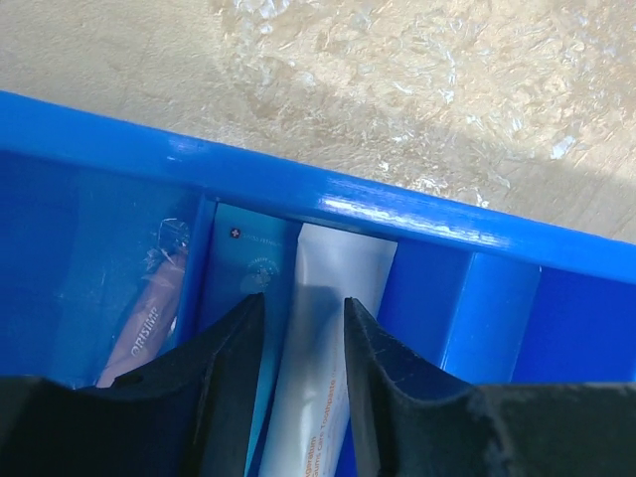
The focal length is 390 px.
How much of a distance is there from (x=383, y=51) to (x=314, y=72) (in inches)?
1.27

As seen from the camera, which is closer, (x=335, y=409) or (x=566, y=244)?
(x=566, y=244)

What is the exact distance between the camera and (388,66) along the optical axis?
17.0cm

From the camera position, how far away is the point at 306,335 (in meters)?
0.15

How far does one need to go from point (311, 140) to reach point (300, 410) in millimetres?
112

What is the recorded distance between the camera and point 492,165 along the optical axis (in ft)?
0.61

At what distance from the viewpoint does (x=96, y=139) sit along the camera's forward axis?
77 millimetres

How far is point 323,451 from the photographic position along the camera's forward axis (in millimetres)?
155

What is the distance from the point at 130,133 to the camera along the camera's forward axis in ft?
0.26

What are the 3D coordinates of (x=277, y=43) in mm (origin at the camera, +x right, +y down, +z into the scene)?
(-19, -82, 159)

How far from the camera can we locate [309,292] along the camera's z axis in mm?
152

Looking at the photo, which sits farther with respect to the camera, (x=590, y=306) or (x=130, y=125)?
(x=590, y=306)

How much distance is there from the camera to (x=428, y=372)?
79 millimetres

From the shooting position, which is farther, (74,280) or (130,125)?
(74,280)

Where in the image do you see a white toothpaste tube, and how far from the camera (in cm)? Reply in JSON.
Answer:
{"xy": [323, 328], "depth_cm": 15.3}

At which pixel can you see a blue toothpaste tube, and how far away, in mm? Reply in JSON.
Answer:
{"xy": [238, 273], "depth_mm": 151}

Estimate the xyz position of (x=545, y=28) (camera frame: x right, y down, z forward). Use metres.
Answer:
(0.105, -0.102, 0.182)

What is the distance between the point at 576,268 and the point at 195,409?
101 millimetres

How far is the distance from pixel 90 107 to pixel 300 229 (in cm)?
9.4
